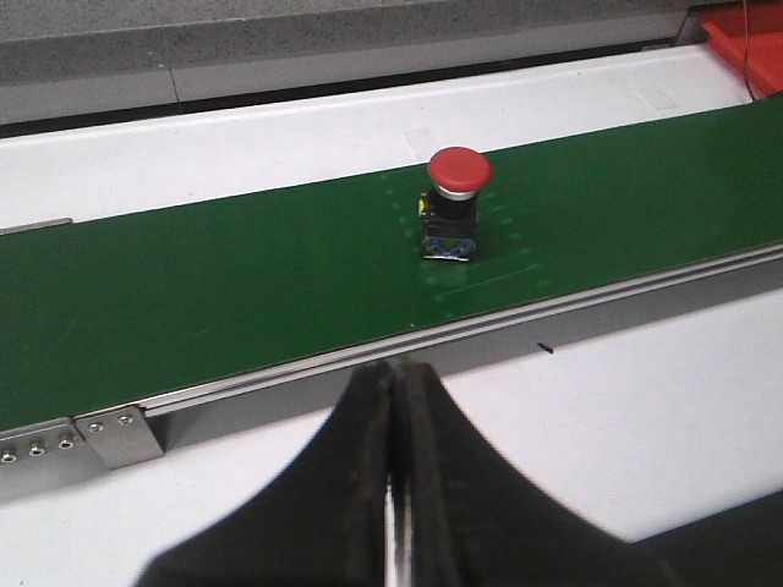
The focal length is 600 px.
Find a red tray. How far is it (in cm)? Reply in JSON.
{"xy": [724, 21], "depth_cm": 72.0}
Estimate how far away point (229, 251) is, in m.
0.407
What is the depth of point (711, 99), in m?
0.666
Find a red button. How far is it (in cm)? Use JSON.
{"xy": [458, 168], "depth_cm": 36.4}
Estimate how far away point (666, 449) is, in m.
0.404
